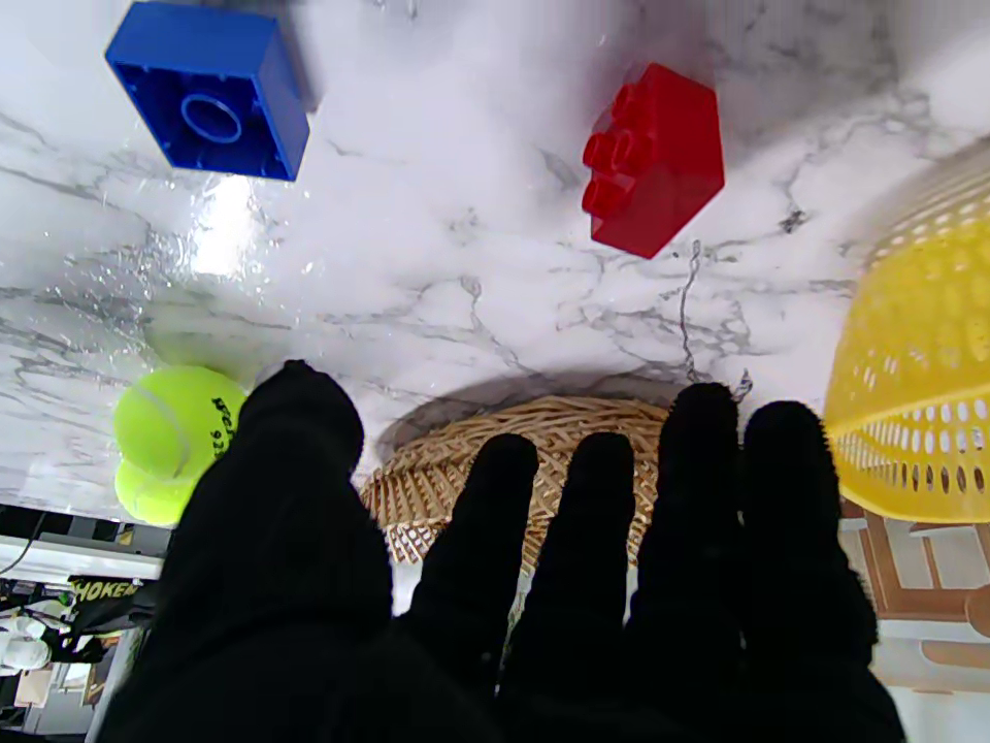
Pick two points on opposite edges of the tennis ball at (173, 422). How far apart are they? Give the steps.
Actual size ≈ 5.9 cm
Edges: (148, 474), (201, 368)
Size in pixels = √((201 − 148)² + (474 − 368)²) = 119 px
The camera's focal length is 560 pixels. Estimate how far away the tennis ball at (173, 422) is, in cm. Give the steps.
Distance from the camera = focal length × actual size / size in pixels = 560 × 5.9 / 119 = 27.8 cm
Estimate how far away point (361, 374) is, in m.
0.31
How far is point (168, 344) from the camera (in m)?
0.29
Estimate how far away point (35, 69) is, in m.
0.14
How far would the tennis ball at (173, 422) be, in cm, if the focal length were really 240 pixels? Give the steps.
Distance from the camera = focal length × actual size / size in pixels = 240 × 5.9 / 119 = 11.9 cm
